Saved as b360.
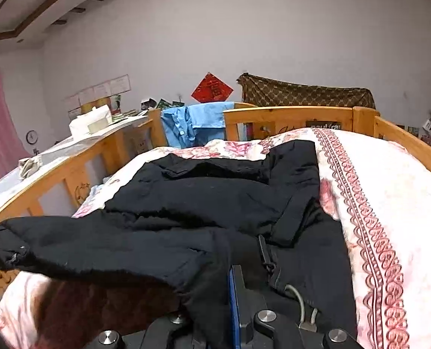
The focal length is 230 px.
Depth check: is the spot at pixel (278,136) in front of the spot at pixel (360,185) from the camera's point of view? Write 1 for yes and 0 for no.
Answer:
0
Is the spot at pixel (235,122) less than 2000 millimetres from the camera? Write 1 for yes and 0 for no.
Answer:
1
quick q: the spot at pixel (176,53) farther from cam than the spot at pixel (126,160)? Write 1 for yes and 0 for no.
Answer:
1
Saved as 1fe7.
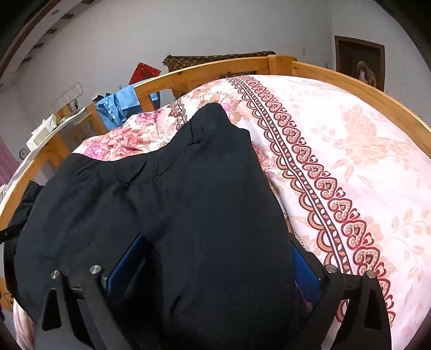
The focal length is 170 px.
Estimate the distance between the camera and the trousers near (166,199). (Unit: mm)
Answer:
138 millimetres
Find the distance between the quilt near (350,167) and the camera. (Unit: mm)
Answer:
140 millimetres
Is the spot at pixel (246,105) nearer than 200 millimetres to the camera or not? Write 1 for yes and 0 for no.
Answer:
0
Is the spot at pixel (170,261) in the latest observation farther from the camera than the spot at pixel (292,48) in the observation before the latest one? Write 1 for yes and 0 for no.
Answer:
0
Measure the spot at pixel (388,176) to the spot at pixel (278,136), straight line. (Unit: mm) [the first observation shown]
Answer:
365 millimetres
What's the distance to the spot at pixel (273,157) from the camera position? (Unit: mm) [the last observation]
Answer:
202 millimetres
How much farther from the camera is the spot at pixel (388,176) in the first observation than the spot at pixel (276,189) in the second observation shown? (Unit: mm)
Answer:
210 millimetres
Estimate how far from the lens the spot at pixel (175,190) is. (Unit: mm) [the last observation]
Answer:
141 millimetres
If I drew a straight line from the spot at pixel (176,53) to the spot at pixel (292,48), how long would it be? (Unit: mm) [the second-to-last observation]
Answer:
1189 millimetres
